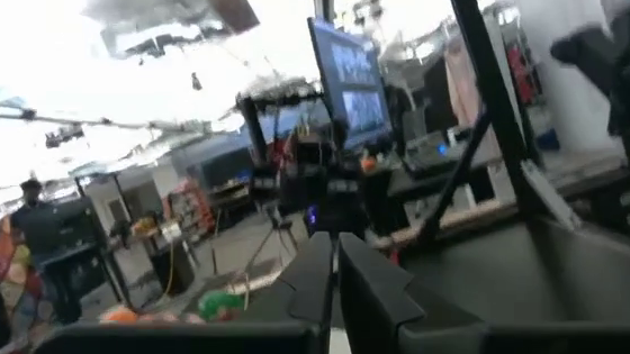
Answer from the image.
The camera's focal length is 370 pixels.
> In this picture, how far from the camera is the point at (568,10)?
(a) 16.5 feet
(b) 7.6 feet
(c) 11.2 feet
(c)
> In this picture, how far from the camera is the point at (173,126)?
(a) 6.3 feet
(b) 13.9 feet
(b)
> In this picture, how far from the camera is the point at (68,130)?
(a) 6.8 feet
(b) 13.1 feet
(b)
> In this picture, how far from the camera is the point at (116,192)?
(a) 6.9 feet
(b) 13.1 feet
(b)
> In this picture, how far from the camera is the point at (91,160)?
(a) 13.4 feet
(b) 28.0 feet
(a)
